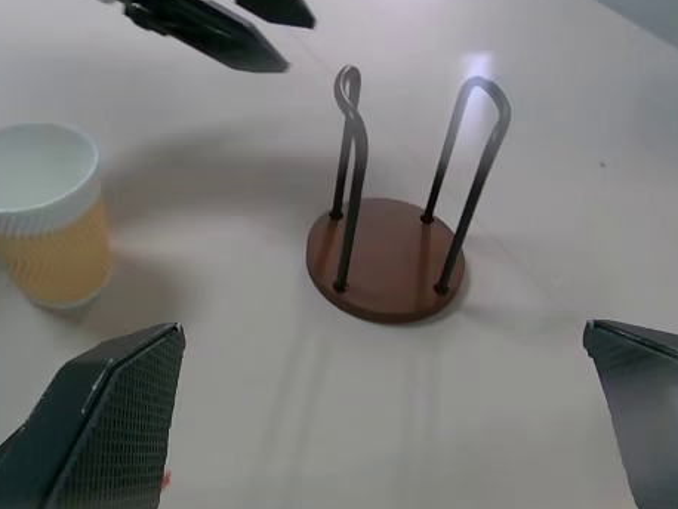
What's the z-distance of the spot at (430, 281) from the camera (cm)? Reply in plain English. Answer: In camera coordinates, the spot at (430, 281) has a depth of 37.5 centimeters.
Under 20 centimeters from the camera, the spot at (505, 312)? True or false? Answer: False
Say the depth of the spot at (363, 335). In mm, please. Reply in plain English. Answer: The spot at (363, 335) lies at roughly 349 millimeters from the camera.
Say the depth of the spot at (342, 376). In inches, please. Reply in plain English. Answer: Seen from the camera, the spot at (342, 376) lies at a depth of 12.9 inches.
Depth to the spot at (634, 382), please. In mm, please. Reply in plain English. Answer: The distance between the lens and the spot at (634, 382) is 86 millimeters.
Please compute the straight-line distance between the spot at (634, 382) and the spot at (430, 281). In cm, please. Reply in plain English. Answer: The distance of the spot at (634, 382) from the spot at (430, 281) is about 28.9 centimeters.
